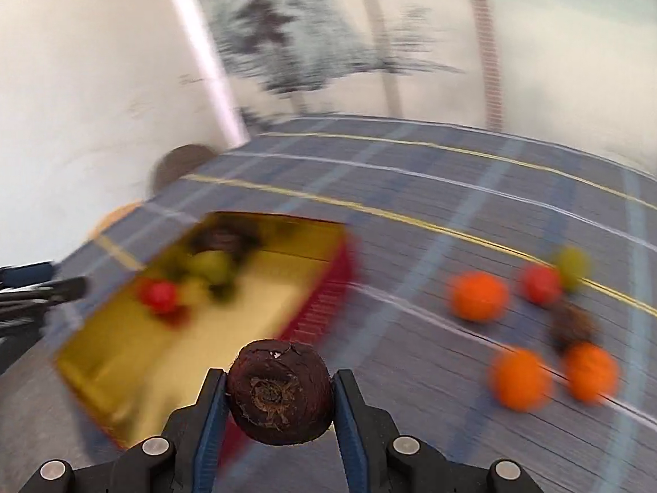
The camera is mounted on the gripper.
gripper opening for the dark fruit - 3.3 centimetres
measured depth of the plaid cloth - 16.8 centimetres
